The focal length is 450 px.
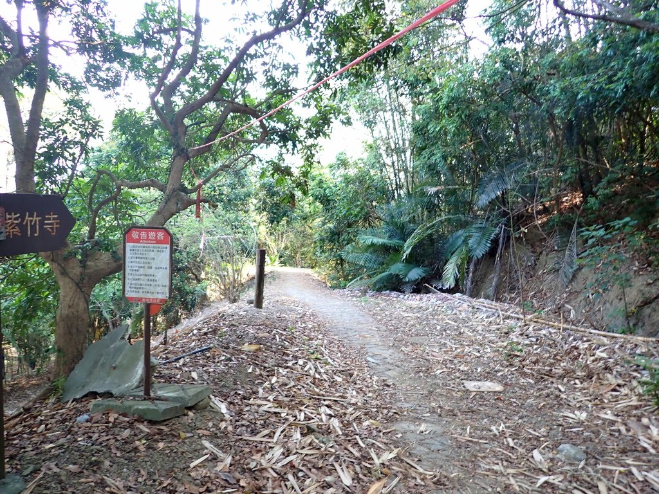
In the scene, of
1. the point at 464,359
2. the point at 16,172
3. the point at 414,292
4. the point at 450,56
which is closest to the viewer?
the point at 16,172

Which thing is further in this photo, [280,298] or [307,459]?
[280,298]

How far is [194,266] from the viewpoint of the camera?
11.8 metres

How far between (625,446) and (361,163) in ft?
45.0

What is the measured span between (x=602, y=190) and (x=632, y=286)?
78.1 inches

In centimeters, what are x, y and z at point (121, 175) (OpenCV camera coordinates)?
(-328, -112, 712)

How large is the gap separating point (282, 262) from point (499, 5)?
811 inches

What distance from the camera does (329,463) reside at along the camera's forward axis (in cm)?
340

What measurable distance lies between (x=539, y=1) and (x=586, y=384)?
233 inches

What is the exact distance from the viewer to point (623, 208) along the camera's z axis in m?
7.23

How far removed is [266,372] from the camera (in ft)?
16.0

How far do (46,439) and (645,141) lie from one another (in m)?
9.12

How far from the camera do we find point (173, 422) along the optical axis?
3.58 meters

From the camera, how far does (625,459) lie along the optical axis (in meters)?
3.37

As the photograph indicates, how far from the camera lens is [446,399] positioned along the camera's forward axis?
470 centimetres

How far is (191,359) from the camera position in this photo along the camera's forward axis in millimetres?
4965

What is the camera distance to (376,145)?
14.8 meters

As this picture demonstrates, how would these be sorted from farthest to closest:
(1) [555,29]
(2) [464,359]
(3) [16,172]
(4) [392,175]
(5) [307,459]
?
1. (4) [392,175]
2. (1) [555,29]
3. (2) [464,359]
4. (3) [16,172]
5. (5) [307,459]

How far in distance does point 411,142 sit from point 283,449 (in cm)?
1022

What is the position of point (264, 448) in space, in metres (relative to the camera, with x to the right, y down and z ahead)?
(-0.50, 1.56, 3.48)

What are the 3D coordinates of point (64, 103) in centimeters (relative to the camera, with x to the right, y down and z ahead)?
(-330, -179, 561)

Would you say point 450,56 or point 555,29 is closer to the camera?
point 555,29
